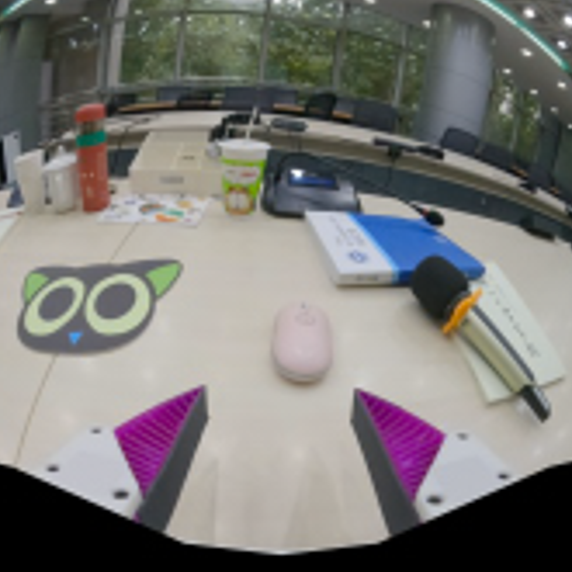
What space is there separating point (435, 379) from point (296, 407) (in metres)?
0.161

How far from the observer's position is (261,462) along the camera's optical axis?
21.0 centimetres

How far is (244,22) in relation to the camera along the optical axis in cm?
336.9

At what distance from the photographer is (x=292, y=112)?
9.992 feet

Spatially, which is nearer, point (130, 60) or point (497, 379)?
point (497, 379)

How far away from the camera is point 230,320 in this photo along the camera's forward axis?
33.6 centimetres

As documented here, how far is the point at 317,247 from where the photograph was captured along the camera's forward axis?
47.6cm

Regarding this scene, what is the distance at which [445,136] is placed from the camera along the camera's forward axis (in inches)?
111.80

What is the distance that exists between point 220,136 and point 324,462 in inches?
24.54

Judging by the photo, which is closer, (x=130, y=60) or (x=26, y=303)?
(x=26, y=303)

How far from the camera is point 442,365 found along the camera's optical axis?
0.313 metres

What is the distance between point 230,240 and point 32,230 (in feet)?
1.381

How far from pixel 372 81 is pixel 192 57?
10.027 ft

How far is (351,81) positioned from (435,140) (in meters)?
2.035

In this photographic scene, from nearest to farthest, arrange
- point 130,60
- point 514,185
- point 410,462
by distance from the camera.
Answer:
point 410,462 < point 514,185 < point 130,60

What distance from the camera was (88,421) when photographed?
0.203 m

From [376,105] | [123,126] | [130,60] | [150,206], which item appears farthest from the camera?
[130,60]

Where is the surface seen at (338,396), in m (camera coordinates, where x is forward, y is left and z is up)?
(0.271, -0.049, -0.105)

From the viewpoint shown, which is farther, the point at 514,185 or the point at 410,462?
the point at 514,185

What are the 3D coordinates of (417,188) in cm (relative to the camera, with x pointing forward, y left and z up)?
(189.8, -92.0, 67.1)

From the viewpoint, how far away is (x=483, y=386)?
0.920ft

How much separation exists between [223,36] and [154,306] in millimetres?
5137

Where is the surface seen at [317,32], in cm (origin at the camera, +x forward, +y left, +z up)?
(361.5, -53.3, 412.2)
